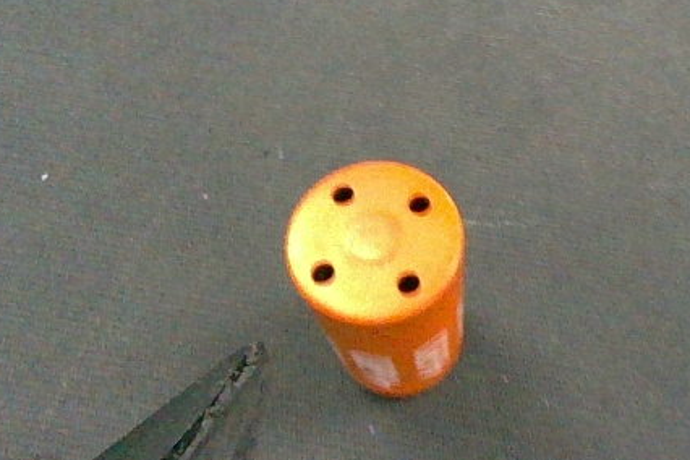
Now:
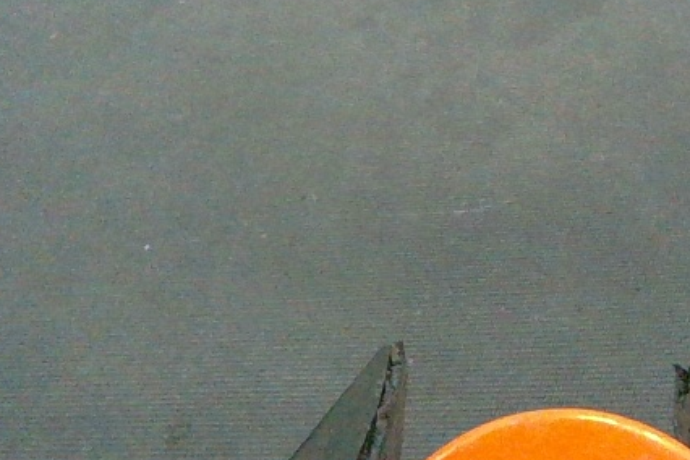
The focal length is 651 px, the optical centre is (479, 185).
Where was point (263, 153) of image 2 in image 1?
[224, 73]
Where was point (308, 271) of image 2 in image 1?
[254, 265]
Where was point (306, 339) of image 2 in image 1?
hidden
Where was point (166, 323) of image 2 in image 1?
[48, 299]
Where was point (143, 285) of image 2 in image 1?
[27, 235]
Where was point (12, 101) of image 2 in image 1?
out of view
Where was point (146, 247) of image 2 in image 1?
[43, 176]
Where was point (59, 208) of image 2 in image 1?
out of view
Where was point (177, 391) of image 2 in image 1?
[45, 408]
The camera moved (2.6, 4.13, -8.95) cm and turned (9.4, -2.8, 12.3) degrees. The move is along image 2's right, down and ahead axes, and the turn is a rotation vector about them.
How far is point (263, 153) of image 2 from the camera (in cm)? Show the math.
Match in image 1: (224, 73)
Lens distortion: small
Corrected for the turn = (224, 73) rotated by (-9.4, 2.8, -12.3) degrees = (256, 233)
Parallax in y = 233 - 153 = 80 px
Pixels from centre = 233 - 185 = 48 px
Depth = (focal length * move down - pixels from centre * move ahead) / parallax = (651 * 4.13 - 48 * (-8.95)) / 80 = (2688.63 - (-429.6)) / 80 = 3118.23 / 80 = 39.0 cm
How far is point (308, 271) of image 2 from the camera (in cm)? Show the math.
Match in image 1: (254, 265)
Lens distortion: small
Corrected for the turn = (254, 265) rotated by (-9.4, 2.8, -12.3) degrees = (315, 418)
Parallax in y = 418 - 271 = 147 px
Pixels from centre = 418 - 185 = 233 px
Depth = (focal length * move down - pixels from centre * move ahead) / parallax = (651 * 4.13 - 233 * (-8.95)) / 147 = (2688.63 - (-2085.35)) / 147 = 4773.98 / 147 = 32.5 cm
